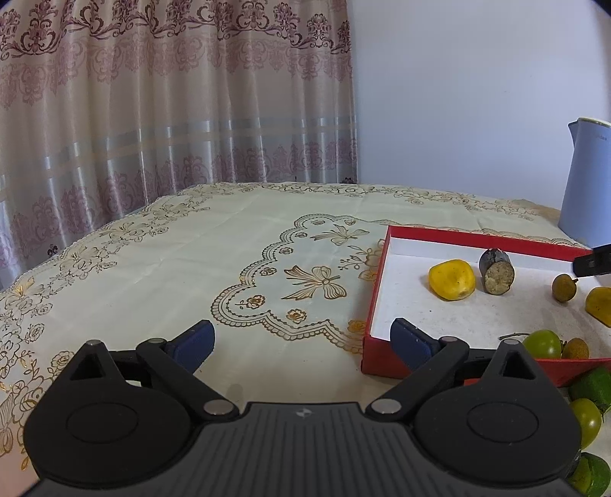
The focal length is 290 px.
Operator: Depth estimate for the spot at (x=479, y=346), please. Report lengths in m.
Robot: Depth: 0.181 meters.
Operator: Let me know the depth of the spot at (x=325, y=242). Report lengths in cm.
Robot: Close to 36.5 centimeters.
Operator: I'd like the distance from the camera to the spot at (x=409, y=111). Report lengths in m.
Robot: Depth: 1.080 meters.
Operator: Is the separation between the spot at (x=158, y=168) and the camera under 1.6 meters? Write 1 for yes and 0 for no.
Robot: 1
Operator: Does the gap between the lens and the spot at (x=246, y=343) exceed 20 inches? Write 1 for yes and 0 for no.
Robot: 0
